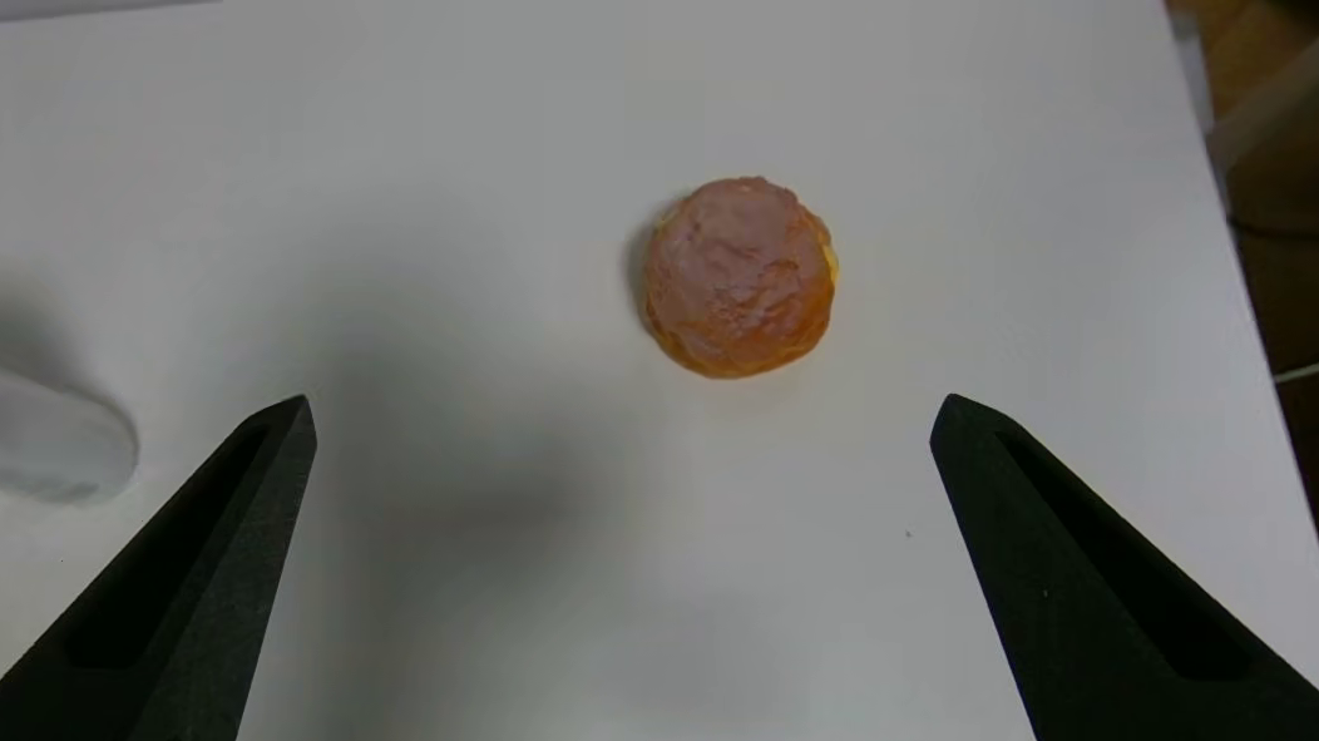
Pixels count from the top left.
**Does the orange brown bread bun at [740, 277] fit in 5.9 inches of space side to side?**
yes

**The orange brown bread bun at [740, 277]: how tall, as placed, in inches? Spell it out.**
two inches

